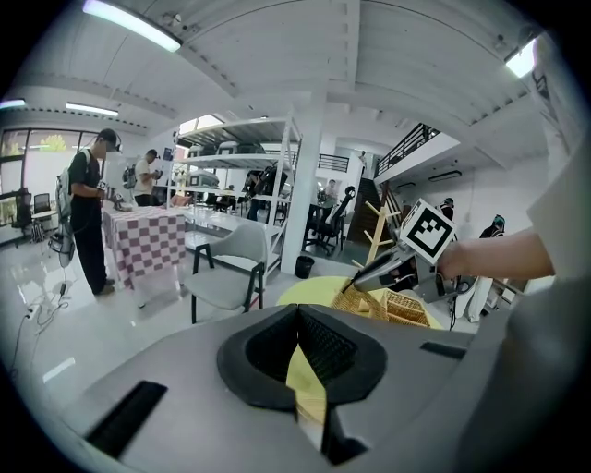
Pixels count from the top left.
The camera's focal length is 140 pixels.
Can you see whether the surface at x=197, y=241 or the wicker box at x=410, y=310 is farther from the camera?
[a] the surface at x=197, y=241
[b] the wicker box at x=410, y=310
[a]
